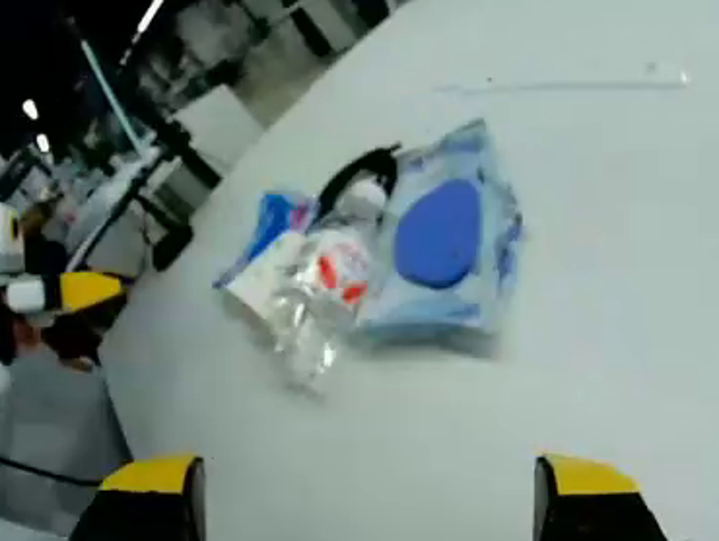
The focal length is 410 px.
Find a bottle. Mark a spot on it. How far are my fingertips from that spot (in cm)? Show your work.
Where the fingertips would meet: at (390, 445), depth ≈ 12.8 cm
Bottle: at (325, 283), depth ≈ 29.6 cm
Forward = object depth − fingertip depth = 29.6 − 12.8 = 16.8 cm
Right of the fingertips ≈ -3.4 cm
Down from the fingertips ≈ -5.1 cm
Total distance = √(forward² + right² + down²) = √(16.8² + (-3.4)² + (-5.1)²) = 17.9 cm
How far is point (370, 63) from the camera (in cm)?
73.9
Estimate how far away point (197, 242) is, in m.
0.643
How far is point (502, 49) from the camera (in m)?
0.477
